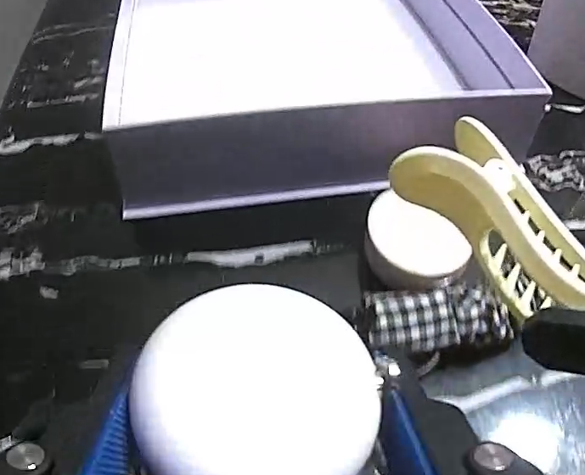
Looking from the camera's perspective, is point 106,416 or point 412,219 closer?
point 106,416

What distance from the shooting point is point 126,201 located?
0.249 m

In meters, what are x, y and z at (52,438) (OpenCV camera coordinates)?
(-0.041, 0.035, 0.079)

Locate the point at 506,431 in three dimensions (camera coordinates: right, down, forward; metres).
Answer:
(0.089, 0.080, 0.193)

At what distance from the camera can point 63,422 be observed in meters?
0.083

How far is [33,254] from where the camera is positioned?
0.240 metres

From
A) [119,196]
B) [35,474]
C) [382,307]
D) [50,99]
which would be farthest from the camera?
[50,99]

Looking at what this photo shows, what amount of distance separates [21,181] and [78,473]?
24.2 centimetres

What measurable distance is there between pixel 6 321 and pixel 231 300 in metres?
0.170

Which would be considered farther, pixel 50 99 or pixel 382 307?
pixel 50 99

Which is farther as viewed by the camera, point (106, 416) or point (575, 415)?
point (575, 415)

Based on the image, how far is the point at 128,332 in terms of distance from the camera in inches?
8.57

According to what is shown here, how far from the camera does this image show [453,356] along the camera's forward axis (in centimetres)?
21.4

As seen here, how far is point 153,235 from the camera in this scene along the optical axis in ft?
0.817

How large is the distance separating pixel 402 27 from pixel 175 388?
1.140ft

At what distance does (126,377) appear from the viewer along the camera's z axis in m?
0.099

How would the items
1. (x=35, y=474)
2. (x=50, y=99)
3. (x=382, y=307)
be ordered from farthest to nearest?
(x=50, y=99) → (x=382, y=307) → (x=35, y=474)

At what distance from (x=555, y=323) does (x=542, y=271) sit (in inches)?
0.50

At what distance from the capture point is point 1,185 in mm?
268

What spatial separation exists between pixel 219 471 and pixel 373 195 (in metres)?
0.203

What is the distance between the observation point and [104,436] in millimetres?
83

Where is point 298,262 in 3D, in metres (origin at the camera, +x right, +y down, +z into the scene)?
(0.003, 0.012, 0.242)

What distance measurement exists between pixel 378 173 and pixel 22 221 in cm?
19.0
